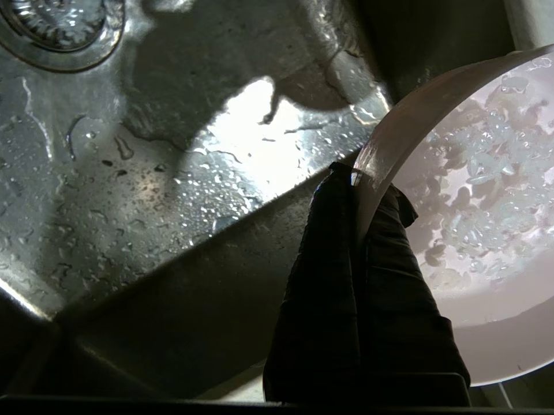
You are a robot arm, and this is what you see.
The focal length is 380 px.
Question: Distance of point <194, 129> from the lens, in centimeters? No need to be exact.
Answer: roughly 39 centimeters

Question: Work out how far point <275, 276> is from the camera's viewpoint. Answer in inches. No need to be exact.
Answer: roughly 18 inches

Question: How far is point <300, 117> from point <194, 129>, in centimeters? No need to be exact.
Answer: roughly 11 centimeters

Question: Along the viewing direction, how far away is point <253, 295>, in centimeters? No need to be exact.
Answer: roughly 47 centimeters

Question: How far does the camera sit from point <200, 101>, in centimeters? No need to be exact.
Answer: roughly 38 centimeters

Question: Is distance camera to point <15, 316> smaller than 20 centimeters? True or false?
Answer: false

